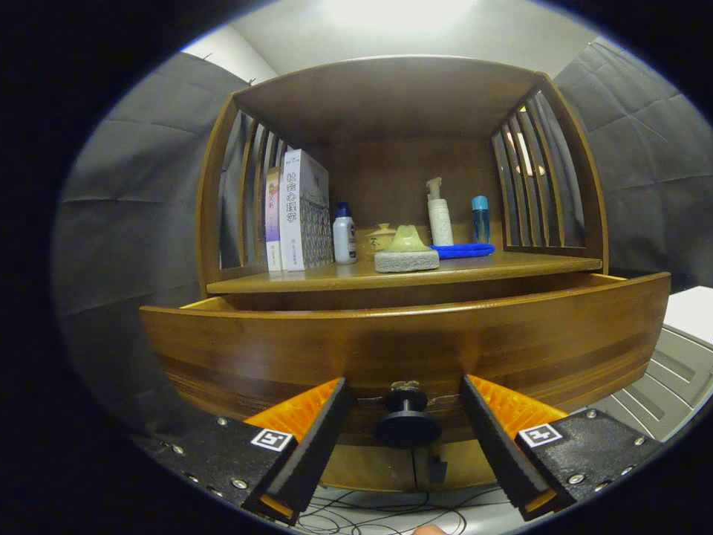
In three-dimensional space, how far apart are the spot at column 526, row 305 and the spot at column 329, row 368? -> Approximately 0.131 meters.
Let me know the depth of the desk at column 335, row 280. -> Approximately 0.257 meters.
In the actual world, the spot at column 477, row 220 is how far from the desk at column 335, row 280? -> Approximately 0.363 meters.
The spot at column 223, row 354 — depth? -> Approximately 0.156 meters.
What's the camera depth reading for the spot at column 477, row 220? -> Approximately 0.458 meters.
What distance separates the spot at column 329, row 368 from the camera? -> Approximately 0.142 meters.
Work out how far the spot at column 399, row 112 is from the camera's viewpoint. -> Approximately 0.422 meters.
